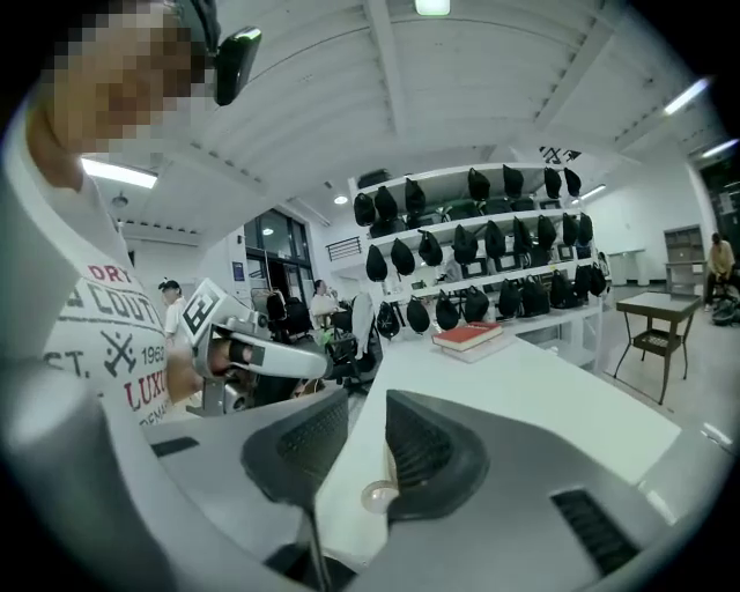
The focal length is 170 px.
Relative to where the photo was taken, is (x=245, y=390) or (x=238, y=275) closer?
(x=245, y=390)

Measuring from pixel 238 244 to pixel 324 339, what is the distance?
3317 millimetres

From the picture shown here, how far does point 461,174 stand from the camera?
1.067m

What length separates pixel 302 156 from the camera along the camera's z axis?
1.621 meters

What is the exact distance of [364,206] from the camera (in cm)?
113.8

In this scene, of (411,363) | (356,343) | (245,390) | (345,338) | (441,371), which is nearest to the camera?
(245,390)

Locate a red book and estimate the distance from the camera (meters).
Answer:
(468, 337), 0.583 meters

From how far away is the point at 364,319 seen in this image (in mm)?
1701

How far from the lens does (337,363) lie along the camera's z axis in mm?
1592

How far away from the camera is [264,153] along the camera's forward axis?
1401 millimetres

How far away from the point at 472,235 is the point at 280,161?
2.165 meters

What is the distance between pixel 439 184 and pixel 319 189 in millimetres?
5028

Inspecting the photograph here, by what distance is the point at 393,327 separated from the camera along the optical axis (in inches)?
46.74

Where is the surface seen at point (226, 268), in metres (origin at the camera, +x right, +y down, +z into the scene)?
(-2.904, -0.604, 2.892)

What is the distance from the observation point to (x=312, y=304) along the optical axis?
2537 mm

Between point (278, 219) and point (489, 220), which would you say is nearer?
point (489, 220)

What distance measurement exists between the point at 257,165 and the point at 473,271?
2.519 metres

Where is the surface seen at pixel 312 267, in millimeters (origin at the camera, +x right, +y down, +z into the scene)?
(-2165, -1162, 6264)
